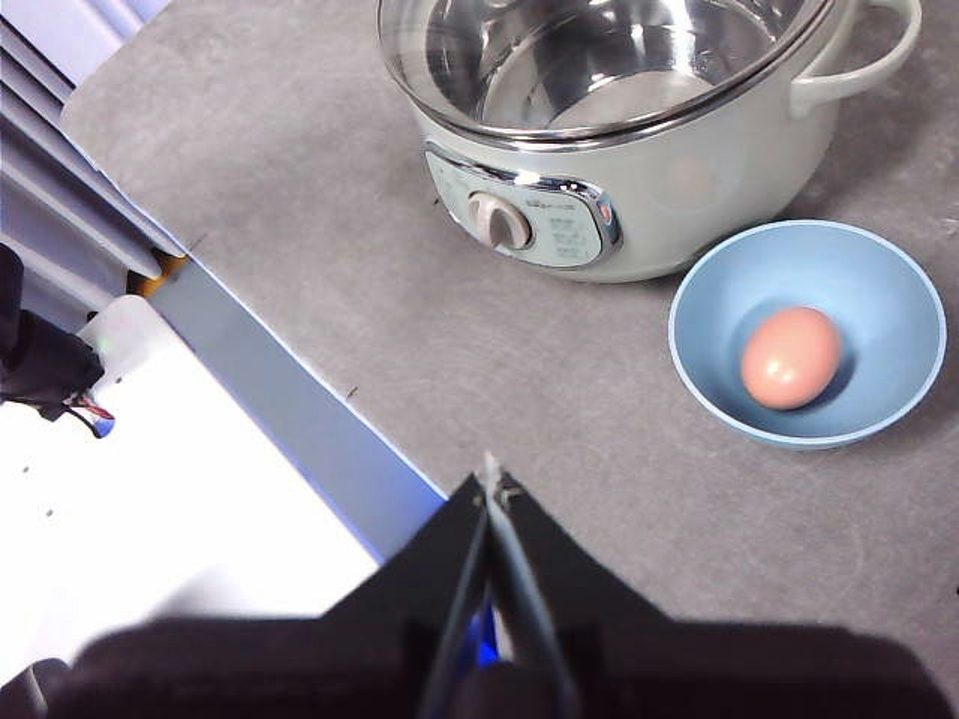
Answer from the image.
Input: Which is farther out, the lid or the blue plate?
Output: The farther one is the lid.
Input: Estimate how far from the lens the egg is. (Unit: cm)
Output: The egg sits about 33.6 centimetres away.
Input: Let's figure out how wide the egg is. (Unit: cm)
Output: 5.4 centimetres wide.
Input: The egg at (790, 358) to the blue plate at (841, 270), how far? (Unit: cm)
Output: About 6.1 centimetres.
